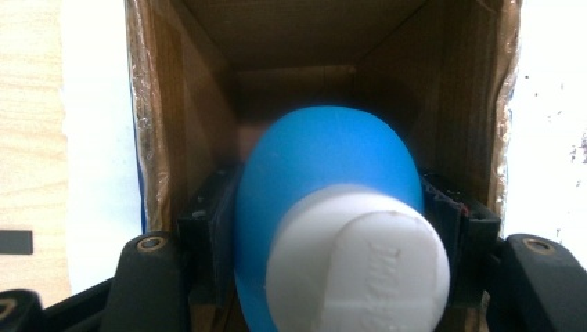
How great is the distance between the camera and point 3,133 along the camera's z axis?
24.8cm

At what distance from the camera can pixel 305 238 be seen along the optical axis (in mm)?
58

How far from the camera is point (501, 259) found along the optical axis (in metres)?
0.067

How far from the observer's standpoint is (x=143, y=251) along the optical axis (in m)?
0.064

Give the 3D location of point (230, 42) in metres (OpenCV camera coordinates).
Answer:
(-0.032, -0.063, 0.151)

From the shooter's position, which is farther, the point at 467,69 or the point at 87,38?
the point at 87,38

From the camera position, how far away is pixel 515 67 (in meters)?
0.080

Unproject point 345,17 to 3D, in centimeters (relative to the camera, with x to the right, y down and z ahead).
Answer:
(2.2, -6.3, 12.6)

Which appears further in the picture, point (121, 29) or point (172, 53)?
point (121, 29)

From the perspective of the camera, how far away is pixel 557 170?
255 mm

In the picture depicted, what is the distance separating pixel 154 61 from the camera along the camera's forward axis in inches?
3.06

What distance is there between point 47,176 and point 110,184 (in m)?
0.056

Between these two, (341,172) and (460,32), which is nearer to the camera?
(341,172)

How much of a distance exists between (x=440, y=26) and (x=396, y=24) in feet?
0.116

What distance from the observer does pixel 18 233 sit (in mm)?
257

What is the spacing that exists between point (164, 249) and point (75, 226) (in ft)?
0.813

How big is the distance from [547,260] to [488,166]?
30 millimetres
